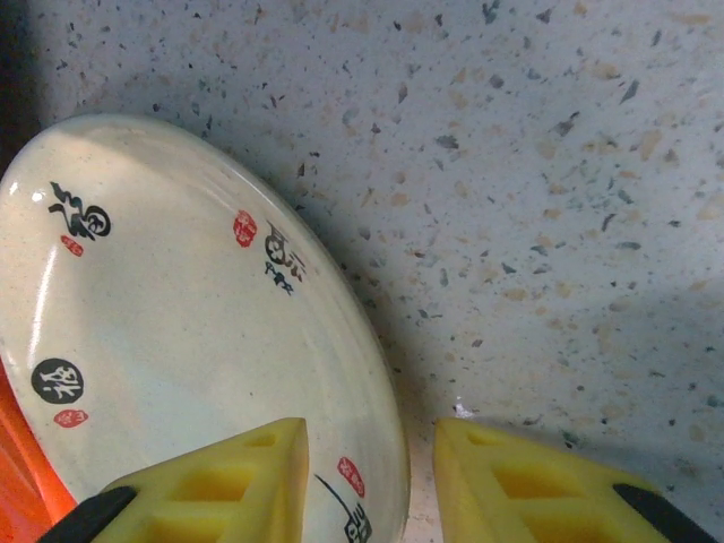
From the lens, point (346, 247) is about 10.3 centimeters away.
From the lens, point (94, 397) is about 16.3 centimeters away.
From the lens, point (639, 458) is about 8.7 centimeters away.
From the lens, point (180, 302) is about 13.4 centimeters away.
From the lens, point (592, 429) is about 9.0 centimeters away.
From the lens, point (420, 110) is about 8.7 centimeters away.
